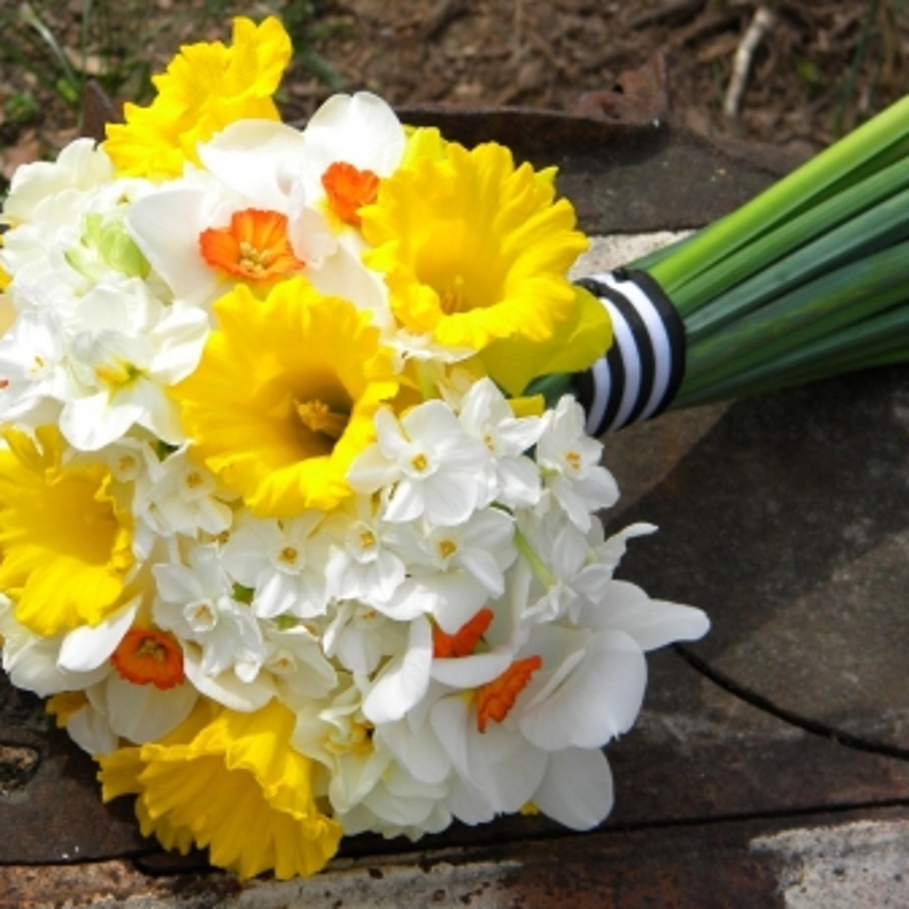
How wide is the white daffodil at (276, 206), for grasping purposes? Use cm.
6.5 cm
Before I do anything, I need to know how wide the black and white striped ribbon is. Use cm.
2.0 cm
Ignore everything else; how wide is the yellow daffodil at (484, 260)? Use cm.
6.5 cm
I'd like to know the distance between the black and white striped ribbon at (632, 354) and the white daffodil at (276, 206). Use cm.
13.1 cm
